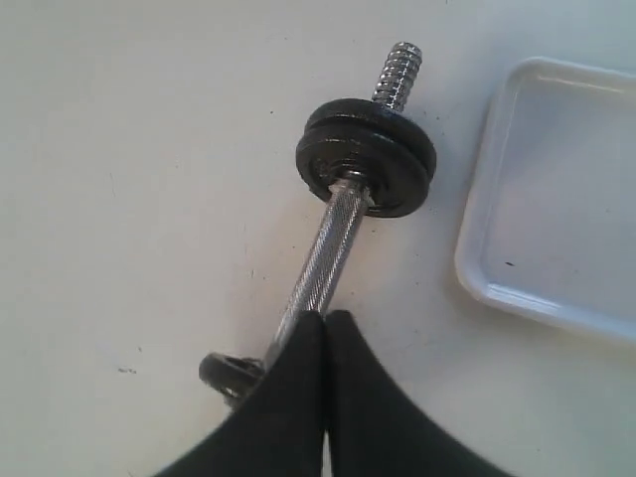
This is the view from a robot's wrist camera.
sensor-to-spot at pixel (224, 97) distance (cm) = 41.5
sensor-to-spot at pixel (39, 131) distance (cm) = 42.2
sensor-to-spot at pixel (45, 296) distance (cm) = 37.5
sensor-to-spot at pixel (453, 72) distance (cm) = 40.2
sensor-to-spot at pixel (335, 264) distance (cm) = 30.5
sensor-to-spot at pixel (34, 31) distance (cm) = 45.5
